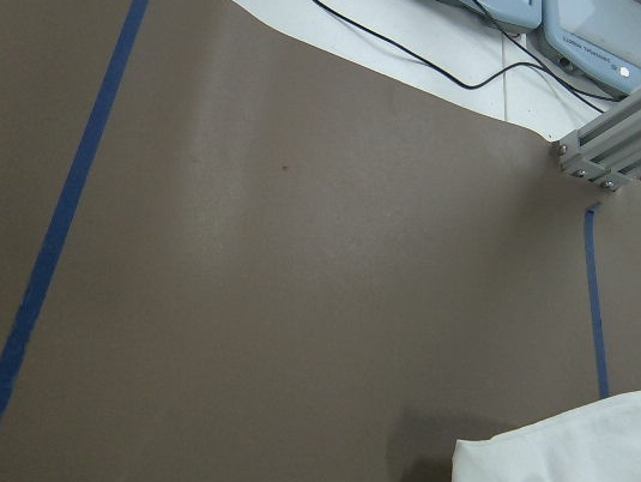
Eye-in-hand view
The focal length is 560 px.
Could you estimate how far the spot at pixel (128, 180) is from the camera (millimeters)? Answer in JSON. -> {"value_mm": 331}
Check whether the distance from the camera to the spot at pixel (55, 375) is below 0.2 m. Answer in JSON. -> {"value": false}
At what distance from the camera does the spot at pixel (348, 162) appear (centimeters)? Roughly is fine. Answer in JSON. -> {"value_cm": 40}
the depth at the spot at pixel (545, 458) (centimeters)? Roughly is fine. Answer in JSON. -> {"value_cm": 35}
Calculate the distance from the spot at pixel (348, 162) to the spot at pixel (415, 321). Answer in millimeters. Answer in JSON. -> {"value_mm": 123}
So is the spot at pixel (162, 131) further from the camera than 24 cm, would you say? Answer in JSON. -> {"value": true}
